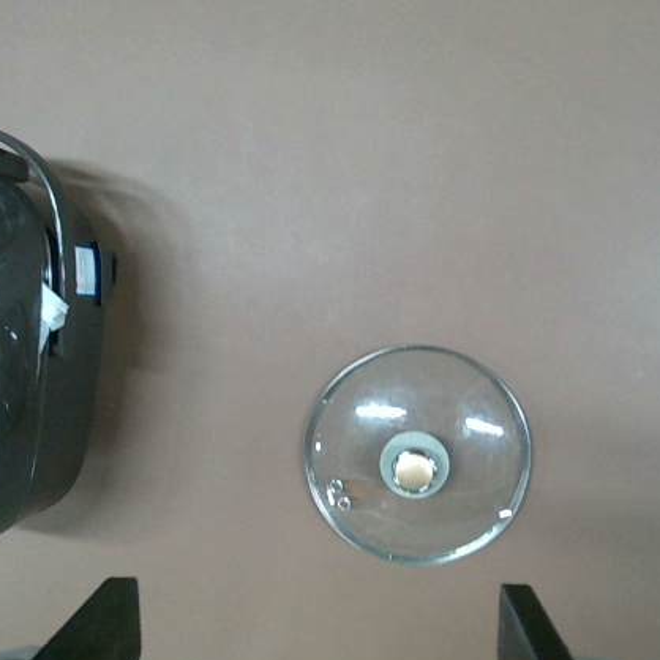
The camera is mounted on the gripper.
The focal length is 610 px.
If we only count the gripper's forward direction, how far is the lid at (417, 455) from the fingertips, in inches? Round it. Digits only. 17
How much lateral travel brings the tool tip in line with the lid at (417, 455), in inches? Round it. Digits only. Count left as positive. -3
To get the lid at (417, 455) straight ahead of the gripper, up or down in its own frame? down
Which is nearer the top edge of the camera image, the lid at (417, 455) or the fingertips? the lid at (417, 455)
